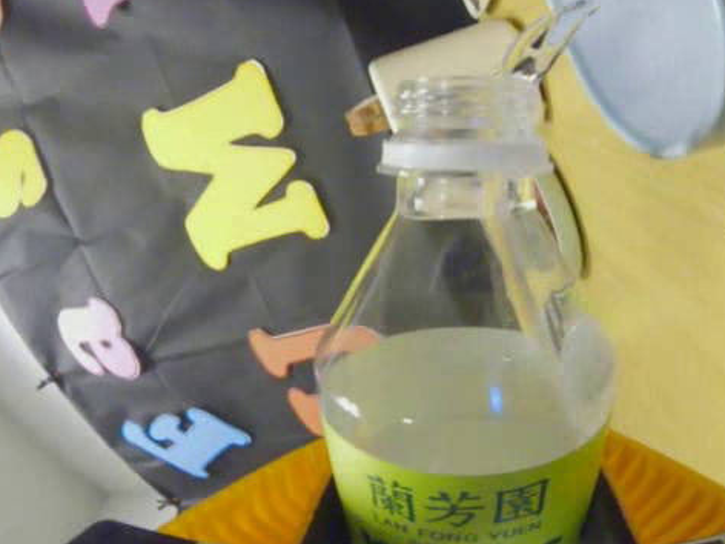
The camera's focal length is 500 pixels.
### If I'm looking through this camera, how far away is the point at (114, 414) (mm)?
Roughly 1275 mm.

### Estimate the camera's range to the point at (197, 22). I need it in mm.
Its depth is about 701 mm.

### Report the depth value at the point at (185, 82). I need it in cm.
Around 76.3 cm.

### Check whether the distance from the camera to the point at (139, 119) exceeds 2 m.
No.

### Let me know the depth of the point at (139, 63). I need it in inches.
The camera is 30.0 in from the point at (139, 63).

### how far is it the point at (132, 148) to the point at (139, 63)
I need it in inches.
roughly 7.2 in

